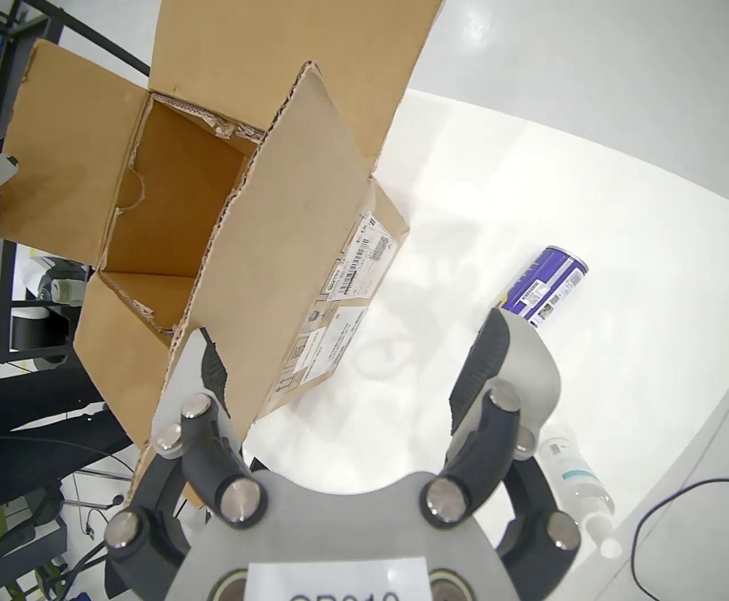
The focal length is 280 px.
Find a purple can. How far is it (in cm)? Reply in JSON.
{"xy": [548, 281], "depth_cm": 26.0}
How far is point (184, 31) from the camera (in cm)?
25.6
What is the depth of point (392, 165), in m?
0.353
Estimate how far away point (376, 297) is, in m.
0.368
